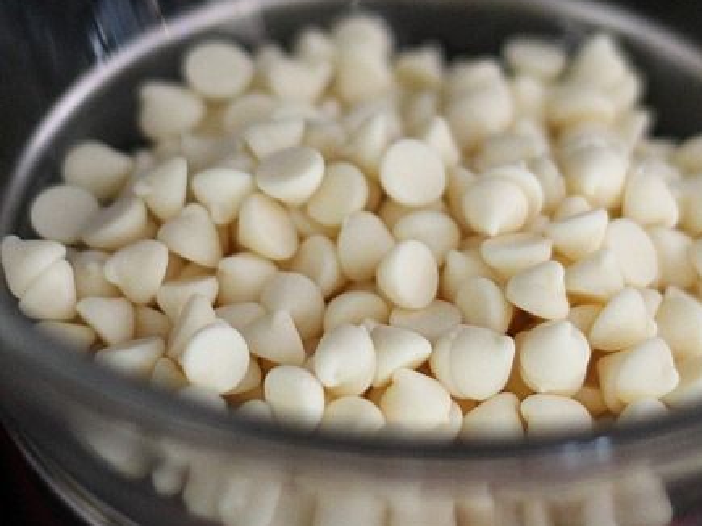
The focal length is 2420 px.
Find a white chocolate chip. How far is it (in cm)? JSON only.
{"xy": [473, 362], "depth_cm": 32.0}
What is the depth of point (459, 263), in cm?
34.3
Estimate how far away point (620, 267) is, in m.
0.344
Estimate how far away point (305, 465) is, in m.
0.271
